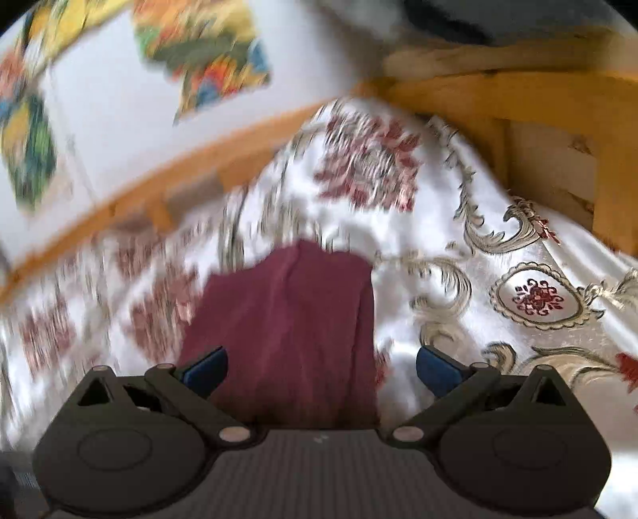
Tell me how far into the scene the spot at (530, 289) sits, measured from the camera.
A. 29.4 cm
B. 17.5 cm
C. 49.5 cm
B
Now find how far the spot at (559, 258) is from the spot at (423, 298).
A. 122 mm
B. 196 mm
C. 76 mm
A
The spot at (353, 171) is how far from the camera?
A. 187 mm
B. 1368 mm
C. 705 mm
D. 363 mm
D
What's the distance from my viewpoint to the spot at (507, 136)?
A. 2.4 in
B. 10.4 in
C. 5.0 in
B
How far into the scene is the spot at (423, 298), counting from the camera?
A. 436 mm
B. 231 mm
B
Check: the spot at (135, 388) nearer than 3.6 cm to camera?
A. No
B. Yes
A
